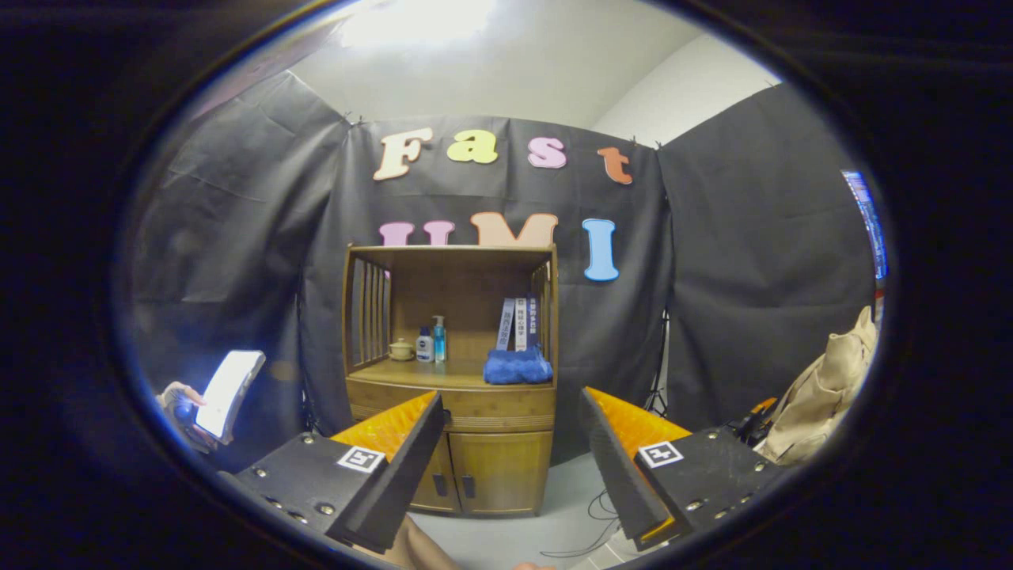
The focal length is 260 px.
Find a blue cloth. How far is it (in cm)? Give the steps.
Location: (515, 366)
Edges: (483, 370), (549, 363)
Size in pixels = √((549 − 483)² + (370 − 363)²) = 66 px
Actual size ≈ 16.9 cm
Depth = focal length × actual size / size in pixels = 260 × 16.9 / 66 = 66.6 cm
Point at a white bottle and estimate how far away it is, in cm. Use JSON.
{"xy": [423, 343], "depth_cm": 88.5}
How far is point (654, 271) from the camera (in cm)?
116.3
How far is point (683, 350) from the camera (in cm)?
108.6
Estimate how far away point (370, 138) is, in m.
0.971
